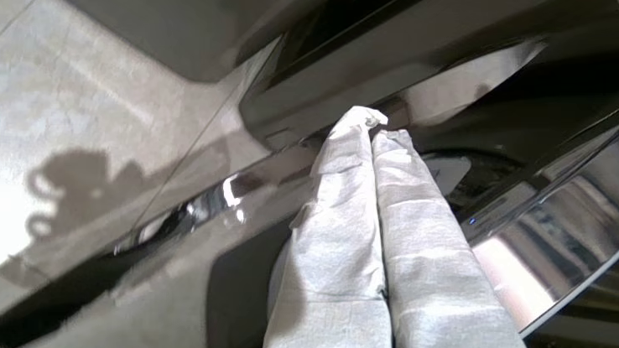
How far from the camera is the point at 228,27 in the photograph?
70.4cm

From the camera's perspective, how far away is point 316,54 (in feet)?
2.15

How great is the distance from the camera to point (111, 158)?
2.909 ft

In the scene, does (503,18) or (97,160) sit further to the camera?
(97,160)

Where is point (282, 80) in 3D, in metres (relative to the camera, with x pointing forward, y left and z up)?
(0.756, 0.037, 0.130)

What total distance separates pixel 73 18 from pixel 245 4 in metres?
0.39

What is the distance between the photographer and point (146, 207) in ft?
2.96

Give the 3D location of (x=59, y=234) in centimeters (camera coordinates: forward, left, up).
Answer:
(84.2, 38.1, -9.2)

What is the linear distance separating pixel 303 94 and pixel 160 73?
0.31 m

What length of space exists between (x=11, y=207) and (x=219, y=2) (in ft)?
1.48

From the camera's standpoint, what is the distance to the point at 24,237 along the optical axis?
0.82 metres

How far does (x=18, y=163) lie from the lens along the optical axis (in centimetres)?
82.4

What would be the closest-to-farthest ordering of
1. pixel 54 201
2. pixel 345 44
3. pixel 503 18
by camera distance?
pixel 503 18 → pixel 345 44 → pixel 54 201

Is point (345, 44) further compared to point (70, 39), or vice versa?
point (70, 39)

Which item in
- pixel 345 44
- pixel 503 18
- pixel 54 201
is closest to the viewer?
pixel 503 18

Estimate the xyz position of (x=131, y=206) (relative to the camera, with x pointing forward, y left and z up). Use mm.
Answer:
(894, 289, -52)

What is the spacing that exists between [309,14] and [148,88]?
0.38 metres

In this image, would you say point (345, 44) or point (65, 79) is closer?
point (345, 44)

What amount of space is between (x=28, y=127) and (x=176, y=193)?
24.3 centimetres

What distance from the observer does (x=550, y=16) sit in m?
0.42

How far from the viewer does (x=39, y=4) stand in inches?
33.73

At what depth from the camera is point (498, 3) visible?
1.439ft

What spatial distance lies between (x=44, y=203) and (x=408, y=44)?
60.6 cm
